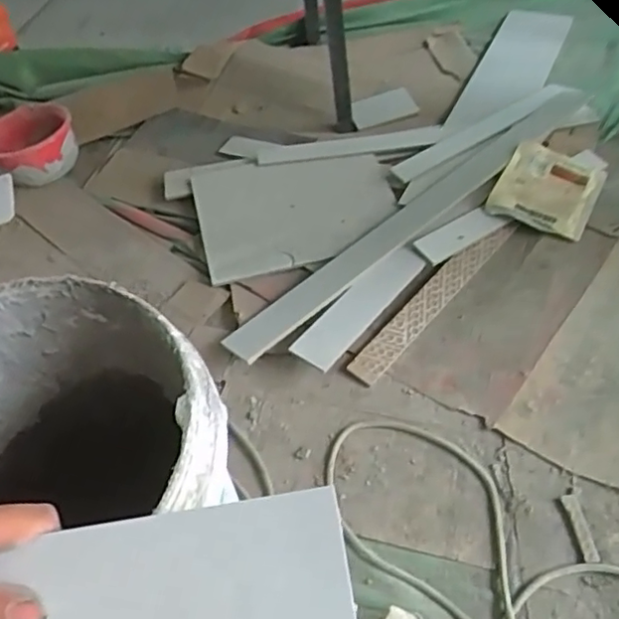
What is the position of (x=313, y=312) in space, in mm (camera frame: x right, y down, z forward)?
(6, 4, 908)

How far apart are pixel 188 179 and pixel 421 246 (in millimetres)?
440

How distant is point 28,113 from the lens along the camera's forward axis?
51.95 inches

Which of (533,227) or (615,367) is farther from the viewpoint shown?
(533,227)

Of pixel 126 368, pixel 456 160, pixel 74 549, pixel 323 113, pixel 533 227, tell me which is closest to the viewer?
pixel 74 549

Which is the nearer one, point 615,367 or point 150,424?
point 150,424

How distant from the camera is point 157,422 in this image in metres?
0.63

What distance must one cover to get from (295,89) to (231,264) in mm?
495

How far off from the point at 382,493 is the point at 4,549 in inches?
19.19

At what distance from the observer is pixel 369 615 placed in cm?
67.6

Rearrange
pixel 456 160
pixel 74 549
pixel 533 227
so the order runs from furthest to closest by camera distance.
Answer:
pixel 456 160 → pixel 533 227 → pixel 74 549

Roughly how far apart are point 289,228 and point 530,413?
19.02 inches

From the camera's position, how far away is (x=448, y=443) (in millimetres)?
794

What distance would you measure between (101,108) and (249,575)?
1.33m

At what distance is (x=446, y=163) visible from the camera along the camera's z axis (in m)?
1.17

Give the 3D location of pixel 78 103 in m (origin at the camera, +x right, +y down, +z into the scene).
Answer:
(-0.523, -0.467, 1.460)

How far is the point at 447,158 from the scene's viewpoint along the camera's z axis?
3.860 ft

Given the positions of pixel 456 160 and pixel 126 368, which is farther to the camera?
pixel 456 160

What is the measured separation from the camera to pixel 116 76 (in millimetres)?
1425

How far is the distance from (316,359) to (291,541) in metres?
0.51

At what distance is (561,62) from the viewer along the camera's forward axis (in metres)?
1.45

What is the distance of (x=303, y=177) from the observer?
1154 mm

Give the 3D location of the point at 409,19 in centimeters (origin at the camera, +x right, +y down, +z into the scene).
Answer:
(24.9, -71.9, 159.2)
